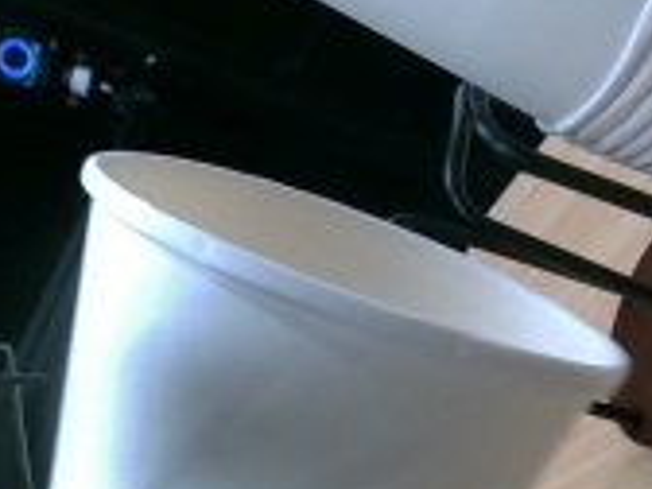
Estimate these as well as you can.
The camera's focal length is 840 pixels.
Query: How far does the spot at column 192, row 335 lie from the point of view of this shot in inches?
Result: 3.7 inches
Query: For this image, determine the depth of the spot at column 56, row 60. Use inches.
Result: 61.4 inches
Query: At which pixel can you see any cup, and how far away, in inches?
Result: column 289, row 483, 3.7 inches
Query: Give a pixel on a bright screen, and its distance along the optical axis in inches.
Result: not visible
